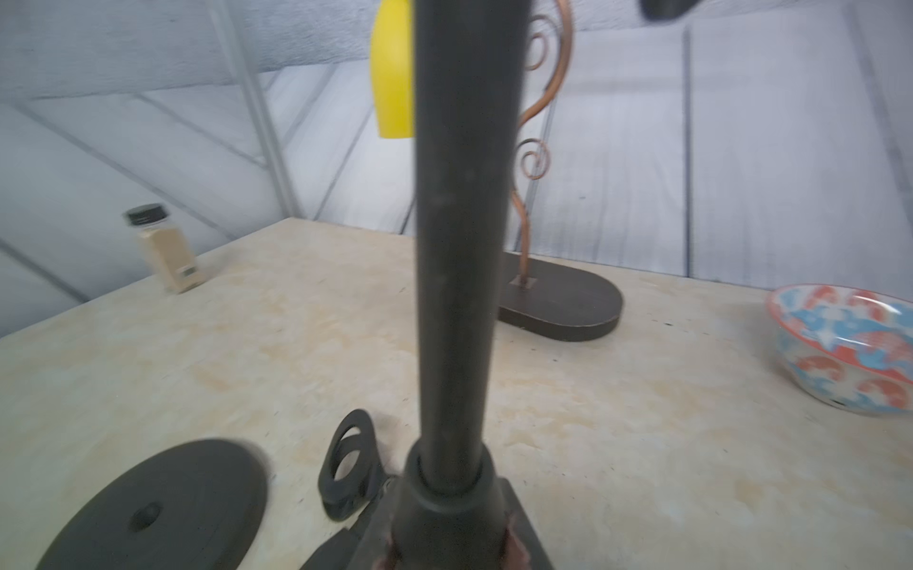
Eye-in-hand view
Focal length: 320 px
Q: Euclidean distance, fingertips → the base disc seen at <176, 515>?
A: 199 mm
